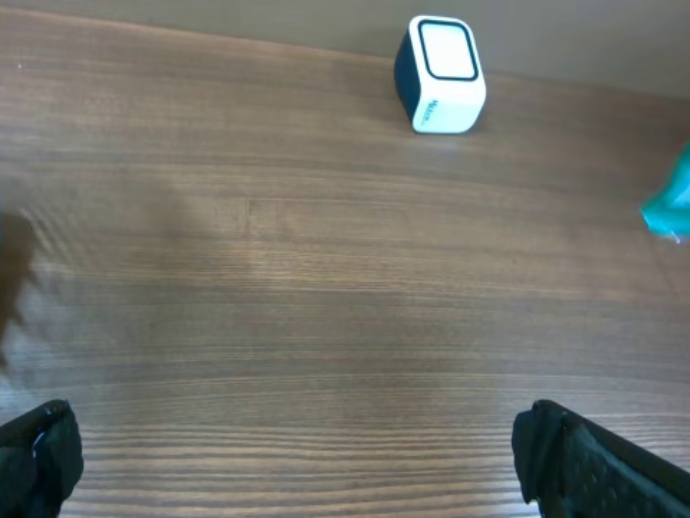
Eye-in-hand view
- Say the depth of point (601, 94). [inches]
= 29.9
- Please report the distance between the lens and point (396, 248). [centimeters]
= 48.1
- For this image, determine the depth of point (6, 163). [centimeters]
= 41.6
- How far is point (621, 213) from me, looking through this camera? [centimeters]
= 60.6
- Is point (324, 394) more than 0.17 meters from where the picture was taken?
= yes
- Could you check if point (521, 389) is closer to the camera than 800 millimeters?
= yes
